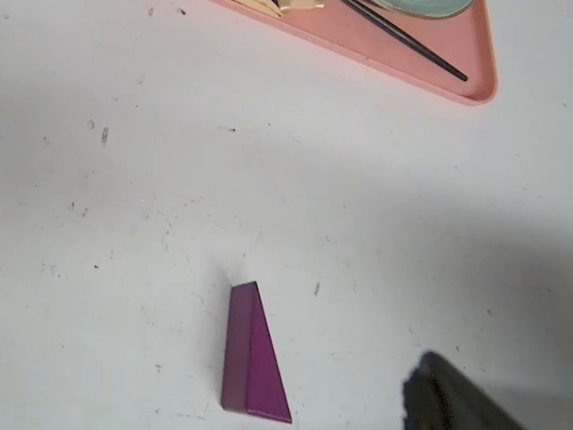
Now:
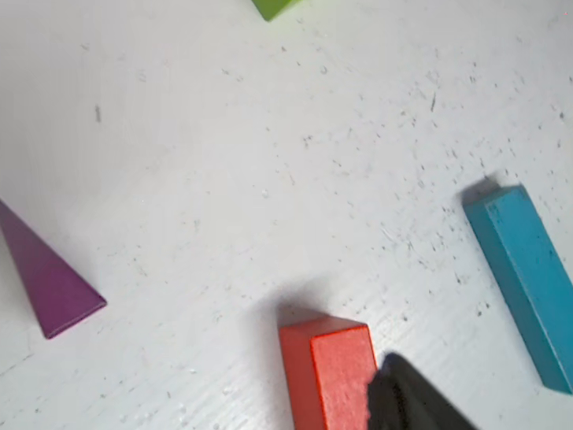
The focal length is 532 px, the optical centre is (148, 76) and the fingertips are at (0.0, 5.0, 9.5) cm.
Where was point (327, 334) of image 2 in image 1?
out of view
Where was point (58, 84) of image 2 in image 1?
[301, 249]
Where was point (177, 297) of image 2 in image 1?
out of view
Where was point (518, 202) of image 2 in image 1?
out of view
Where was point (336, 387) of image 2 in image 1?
out of view
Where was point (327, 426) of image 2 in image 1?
out of view
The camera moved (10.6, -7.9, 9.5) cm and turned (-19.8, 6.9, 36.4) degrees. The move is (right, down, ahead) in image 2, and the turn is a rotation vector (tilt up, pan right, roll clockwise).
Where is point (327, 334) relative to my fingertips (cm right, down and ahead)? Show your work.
Match in image 1: out of view, so can't triangulate
Estimated depth ≈ 22.4 cm
Right of the camera ≈ 7.6 cm
Down from the camera ≈ 10.2 cm
From the fingertips = (right, down, depth) − fingertips = (7.6, 10.2, 22.4) − (0.0, 5.0, 9.5) = (7.6, 5.2, 12.9) cm
If I closed now, would that point be between the fingertips? no
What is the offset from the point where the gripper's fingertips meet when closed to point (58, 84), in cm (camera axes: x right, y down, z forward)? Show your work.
Match in image 1: (301, 249)
Lens distortion: small
With the camera's turn undone = (301, 249) rotated by (19.8, -6.9, -36.4) degrees = (248, -29)
Parallax in x = 248 − 58 = 190 px
Pixels from centre = 248 − 148 = 100 px
Depth = (focal length × move right − pixels from centre × move ahead) ÷ parallax = (532 × 10.6 − 100 × 9.5) ÷ 190 = (5639.2 − 950) ÷ 190 = 4689.2 ÷ 190 = 24.7 cm
Right of the camera = (x − centre x) × depth ÷ focal length = (58 − 148) × 24.7 ÷ 532 = -4.2 cm
Down from the camera = (y − centre y) × depth ÷ focal length = (84 − 76) × 24.7 ÷ 532 = 0.4 cm
From the fingertips = (right, down, depth) − fingertips = (-4.2, 0.4, 24.7) − (0.0, 5.0, 9.5) = (-4.2, -4.6, 15.2) cm
If I closed now, would that point be between the fingertips? no
